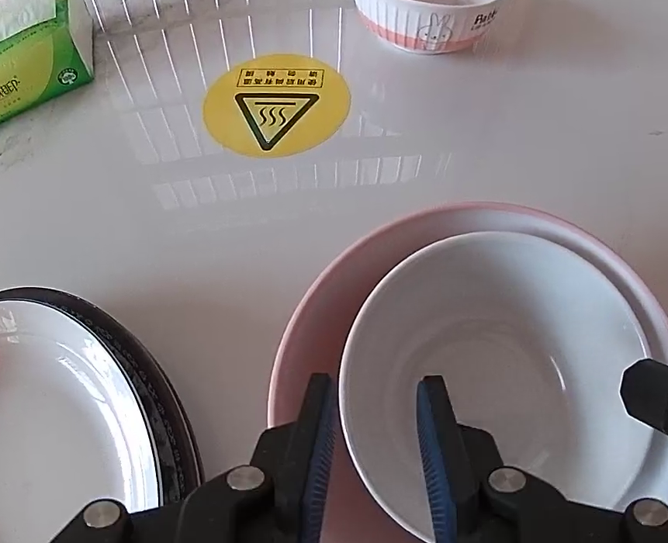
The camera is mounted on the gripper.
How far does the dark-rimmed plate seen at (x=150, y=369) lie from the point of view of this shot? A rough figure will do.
8 inches.
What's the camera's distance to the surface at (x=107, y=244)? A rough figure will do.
10 inches.
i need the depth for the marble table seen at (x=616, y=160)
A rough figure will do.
11 inches.
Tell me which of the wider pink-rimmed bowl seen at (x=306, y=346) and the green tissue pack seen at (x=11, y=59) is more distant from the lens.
The green tissue pack.
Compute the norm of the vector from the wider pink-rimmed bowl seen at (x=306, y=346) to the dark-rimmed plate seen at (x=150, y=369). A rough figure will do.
4 inches.
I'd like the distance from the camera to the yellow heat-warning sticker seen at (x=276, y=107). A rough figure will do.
12 inches.
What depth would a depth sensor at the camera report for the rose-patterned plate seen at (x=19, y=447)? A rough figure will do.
8 inches.
